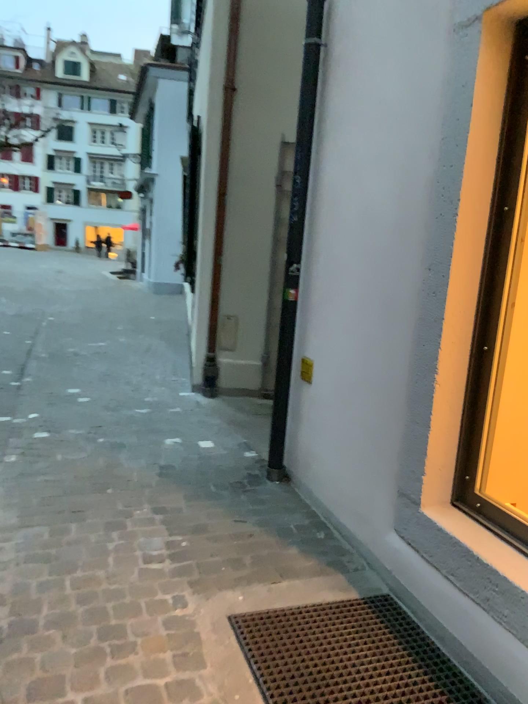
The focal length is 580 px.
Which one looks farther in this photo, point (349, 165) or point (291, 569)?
point (349, 165)

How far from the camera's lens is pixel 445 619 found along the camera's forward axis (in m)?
1.95

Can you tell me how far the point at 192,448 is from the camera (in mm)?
3691

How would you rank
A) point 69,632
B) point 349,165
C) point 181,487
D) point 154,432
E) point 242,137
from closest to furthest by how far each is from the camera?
point 69,632
point 349,165
point 181,487
point 154,432
point 242,137

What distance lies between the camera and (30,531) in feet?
8.36

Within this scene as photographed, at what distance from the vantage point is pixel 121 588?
2.16 meters

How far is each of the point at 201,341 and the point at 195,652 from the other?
3.25 metres

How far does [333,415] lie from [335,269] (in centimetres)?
72

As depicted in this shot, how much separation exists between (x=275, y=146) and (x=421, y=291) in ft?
9.81

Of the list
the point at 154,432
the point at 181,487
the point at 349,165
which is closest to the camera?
the point at 349,165

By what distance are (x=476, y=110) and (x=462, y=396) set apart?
1001 millimetres

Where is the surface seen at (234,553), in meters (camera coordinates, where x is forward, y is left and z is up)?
(2.48, 0.12, -0.89)

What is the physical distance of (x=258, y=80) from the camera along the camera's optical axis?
4.68m

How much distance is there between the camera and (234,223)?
481cm

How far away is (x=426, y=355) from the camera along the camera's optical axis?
83.5 inches

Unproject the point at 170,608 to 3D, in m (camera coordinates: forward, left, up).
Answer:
(2.07, 0.33, -0.94)

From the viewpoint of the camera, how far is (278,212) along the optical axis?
4.84 metres

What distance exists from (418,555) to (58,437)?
248 centimetres

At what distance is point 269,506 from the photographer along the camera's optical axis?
2.96 m

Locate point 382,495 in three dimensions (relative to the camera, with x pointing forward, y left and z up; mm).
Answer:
(2379, -487, -616)

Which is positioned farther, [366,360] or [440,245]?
[366,360]

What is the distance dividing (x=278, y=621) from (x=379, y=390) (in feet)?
3.20

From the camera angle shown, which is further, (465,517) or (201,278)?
(201,278)
